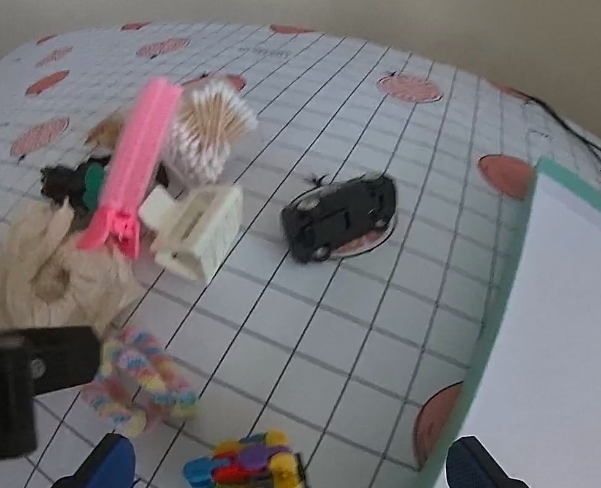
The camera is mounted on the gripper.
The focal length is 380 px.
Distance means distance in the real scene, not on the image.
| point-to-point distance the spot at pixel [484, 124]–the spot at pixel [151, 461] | 37.9 cm |
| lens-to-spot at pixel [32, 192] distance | 25.8 cm |
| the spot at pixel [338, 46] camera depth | 43.0 cm |
